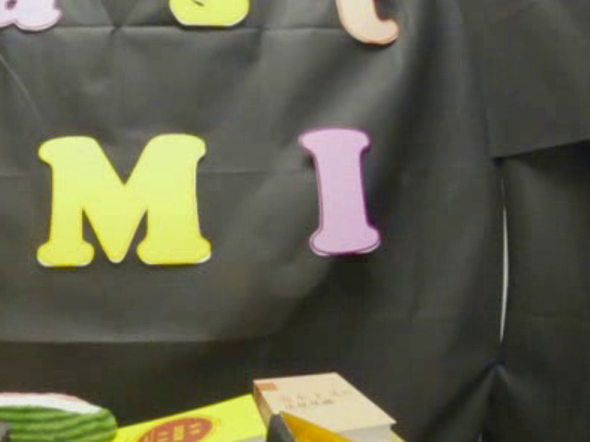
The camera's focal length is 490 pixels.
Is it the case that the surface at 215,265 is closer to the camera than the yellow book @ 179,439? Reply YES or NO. NO
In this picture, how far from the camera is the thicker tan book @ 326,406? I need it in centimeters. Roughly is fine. 72
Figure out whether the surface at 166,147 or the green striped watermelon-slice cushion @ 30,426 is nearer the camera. green striped watermelon-slice cushion @ 30,426
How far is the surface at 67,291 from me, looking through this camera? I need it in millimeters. 910
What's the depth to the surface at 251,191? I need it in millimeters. 1048
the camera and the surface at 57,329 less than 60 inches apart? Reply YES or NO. YES
